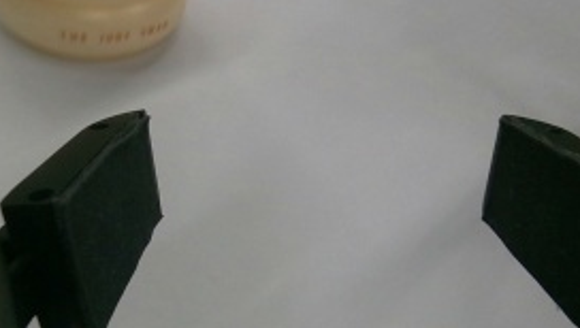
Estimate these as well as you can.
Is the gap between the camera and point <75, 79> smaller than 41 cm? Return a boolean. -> True
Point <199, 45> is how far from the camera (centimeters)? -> 27.1 cm.
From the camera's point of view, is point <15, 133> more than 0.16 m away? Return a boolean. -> True
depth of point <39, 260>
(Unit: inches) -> 2.9 in.
